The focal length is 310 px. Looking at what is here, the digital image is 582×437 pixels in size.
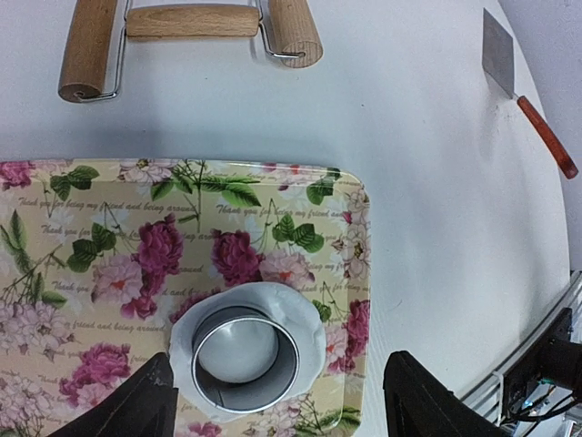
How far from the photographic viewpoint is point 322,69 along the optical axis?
0.735ft

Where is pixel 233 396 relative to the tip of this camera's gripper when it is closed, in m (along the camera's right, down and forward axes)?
(-0.032, 0.063, 0.077)

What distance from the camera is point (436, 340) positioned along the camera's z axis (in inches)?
9.60

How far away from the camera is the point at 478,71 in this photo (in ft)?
0.954

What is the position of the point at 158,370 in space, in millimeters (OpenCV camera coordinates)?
(-37, 47, 80)

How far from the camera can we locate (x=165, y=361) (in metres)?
0.085

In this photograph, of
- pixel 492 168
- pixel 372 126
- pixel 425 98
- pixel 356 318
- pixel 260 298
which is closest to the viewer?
pixel 260 298

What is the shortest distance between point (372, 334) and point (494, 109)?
0.290 meters

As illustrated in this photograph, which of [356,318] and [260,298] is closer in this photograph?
[260,298]

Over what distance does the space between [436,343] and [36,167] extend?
340 millimetres

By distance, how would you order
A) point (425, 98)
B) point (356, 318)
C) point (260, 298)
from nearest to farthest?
point (260, 298)
point (356, 318)
point (425, 98)

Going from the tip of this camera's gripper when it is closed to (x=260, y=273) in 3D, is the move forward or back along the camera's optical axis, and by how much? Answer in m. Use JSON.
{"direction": "forward", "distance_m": 0.101}

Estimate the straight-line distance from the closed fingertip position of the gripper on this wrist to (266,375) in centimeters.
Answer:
10.4

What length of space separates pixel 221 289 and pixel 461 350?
0.245 m

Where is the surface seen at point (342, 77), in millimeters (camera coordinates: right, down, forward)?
(47, -108, 229)

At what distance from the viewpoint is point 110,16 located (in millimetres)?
159

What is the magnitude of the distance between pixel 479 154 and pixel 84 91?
35.0 cm

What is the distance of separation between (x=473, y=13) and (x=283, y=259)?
1.353ft

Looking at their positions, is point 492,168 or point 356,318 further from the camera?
point 492,168

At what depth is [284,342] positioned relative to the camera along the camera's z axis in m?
0.184

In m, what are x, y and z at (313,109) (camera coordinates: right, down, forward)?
(0.022, -0.076, 0.219)

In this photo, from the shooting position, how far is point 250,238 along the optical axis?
0.195 meters

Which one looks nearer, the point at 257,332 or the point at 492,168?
the point at 257,332

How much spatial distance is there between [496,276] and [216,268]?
0.286 m

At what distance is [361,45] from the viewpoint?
238 millimetres

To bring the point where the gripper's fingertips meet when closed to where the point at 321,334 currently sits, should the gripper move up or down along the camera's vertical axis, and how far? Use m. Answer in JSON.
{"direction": "down", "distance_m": 0.023}

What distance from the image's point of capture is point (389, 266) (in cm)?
23.1
